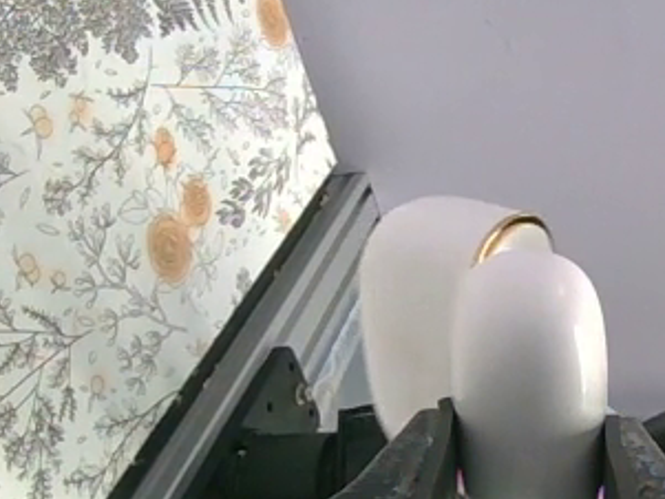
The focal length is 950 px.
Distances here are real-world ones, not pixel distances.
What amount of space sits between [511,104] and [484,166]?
0.06 m

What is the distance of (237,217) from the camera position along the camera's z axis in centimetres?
62.4

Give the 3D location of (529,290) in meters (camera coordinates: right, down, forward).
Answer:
(0.027, 0.006, 0.127)

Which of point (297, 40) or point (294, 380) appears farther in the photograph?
point (297, 40)

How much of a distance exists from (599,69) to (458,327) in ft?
2.01

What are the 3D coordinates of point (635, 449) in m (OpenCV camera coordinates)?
(0.039, 0.026, 0.117)

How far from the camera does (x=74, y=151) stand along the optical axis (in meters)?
0.49

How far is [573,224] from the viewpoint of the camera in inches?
30.57

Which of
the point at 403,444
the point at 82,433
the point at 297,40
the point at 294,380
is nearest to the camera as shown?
the point at 403,444

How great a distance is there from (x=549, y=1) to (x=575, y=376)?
1.977 feet

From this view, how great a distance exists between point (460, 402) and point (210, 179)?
479 millimetres

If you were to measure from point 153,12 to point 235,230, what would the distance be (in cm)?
13.6

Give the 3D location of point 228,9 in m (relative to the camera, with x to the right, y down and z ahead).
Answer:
(-0.062, -0.152, 0.642)

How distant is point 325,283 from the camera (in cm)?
71.7

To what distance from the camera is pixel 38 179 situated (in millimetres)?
470

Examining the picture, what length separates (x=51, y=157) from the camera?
0.48m

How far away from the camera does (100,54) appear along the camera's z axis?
0.52m

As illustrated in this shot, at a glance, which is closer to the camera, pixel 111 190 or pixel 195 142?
pixel 111 190

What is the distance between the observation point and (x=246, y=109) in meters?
0.65

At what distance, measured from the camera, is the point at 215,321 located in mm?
587

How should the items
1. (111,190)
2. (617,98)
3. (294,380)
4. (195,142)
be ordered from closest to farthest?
(111,190), (195,142), (294,380), (617,98)

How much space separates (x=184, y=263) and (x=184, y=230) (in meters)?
0.02

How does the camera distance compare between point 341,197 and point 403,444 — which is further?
point 341,197
